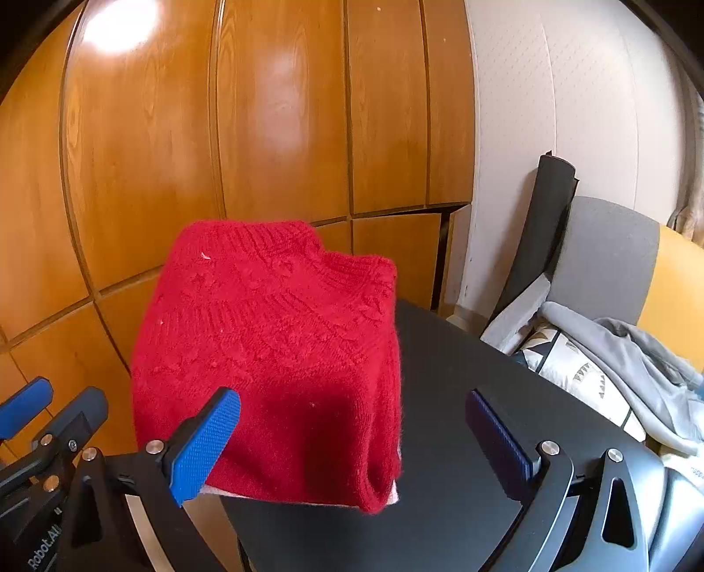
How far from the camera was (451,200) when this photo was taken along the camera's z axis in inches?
42.39

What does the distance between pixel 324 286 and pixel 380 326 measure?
6.2 centimetres

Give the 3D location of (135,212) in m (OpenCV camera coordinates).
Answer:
(-0.466, -0.201, 0.416)

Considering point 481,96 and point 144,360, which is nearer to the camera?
point 144,360

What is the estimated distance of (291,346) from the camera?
0.19 m

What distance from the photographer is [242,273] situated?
21.7 centimetres

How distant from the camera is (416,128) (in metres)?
0.80

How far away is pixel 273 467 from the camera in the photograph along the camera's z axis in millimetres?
170

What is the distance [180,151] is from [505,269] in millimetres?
1389

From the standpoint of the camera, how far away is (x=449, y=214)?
1.00 m

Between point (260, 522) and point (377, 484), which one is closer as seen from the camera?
point (377, 484)

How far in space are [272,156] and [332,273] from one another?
0.49 metres

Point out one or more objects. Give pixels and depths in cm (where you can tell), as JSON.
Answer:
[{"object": "black table", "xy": [459, 416]}, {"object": "folded red sweater", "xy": [273, 357], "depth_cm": 18.8}]

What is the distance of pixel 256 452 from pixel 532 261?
107.5 centimetres

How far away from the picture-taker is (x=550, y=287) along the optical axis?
2.547ft

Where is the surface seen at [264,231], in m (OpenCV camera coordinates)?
(-0.081, -0.069, 0.236)

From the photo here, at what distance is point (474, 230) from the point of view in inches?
49.95

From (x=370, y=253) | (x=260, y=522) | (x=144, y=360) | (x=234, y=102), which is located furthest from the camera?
(x=370, y=253)
